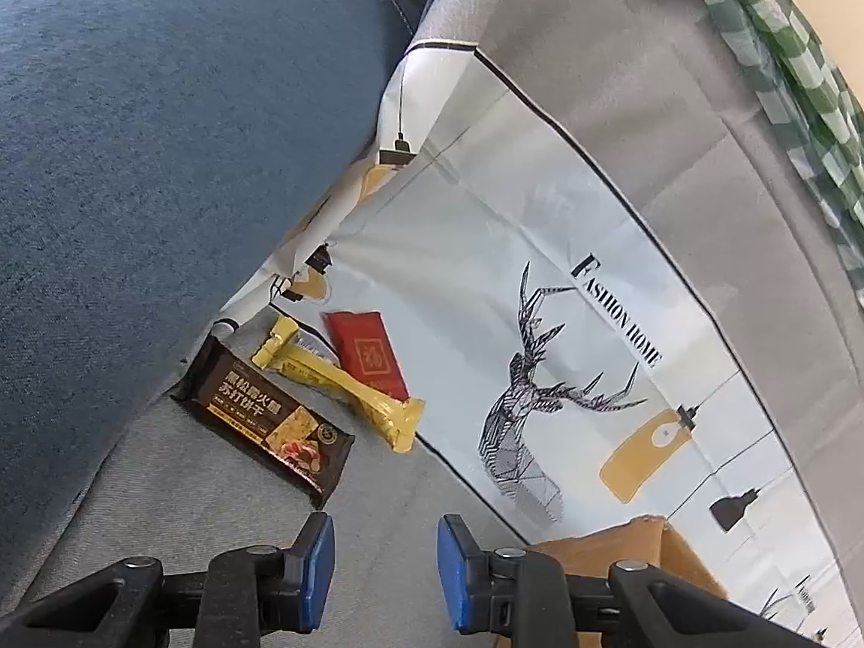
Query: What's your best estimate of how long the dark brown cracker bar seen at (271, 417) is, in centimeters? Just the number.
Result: 11.4
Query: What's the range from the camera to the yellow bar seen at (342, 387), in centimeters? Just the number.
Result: 35.6
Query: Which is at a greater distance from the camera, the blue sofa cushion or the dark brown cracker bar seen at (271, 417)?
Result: dark brown cracker bar
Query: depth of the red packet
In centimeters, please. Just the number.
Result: 41.1
